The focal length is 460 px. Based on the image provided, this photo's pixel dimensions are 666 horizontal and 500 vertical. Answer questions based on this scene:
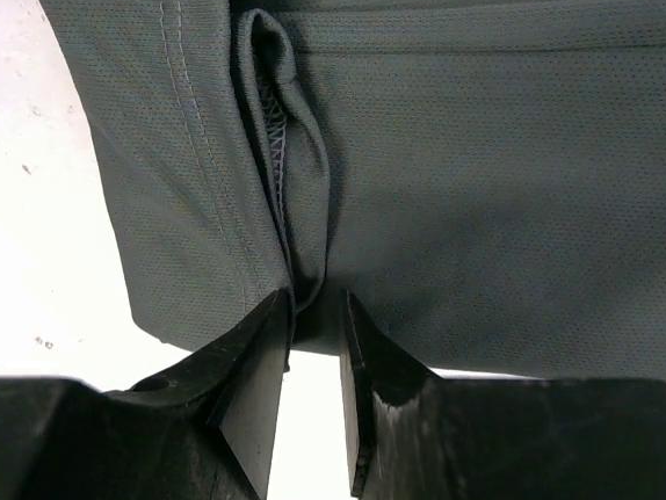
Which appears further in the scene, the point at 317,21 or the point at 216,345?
the point at 317,21

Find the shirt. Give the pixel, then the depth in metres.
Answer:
[470,180], 0.128 metres

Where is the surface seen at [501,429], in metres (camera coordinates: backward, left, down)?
(-0.032, -0.012, 0.013)

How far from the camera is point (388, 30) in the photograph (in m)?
0.118

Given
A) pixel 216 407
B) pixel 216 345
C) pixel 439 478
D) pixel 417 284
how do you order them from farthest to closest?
pixel 417 284 > pixel 216 345 > pixel 216 407 > pixel 439 478

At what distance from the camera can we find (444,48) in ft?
0.383

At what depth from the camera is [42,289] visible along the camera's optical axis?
0.193m

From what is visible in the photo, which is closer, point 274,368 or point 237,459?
point 237,459

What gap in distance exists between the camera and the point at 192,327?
0.163 m

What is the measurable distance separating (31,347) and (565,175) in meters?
0.231

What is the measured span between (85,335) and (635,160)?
0.213 meters

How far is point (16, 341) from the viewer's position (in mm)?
211

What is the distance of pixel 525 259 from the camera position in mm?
133

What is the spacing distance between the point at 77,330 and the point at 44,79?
105 millimetres

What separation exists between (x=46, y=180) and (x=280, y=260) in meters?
0.099

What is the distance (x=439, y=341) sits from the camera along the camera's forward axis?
0.477 ft

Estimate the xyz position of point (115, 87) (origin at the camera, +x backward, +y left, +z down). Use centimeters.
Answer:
(-13.1, 6.4, -4.7)

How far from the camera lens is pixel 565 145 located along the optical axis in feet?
0.391
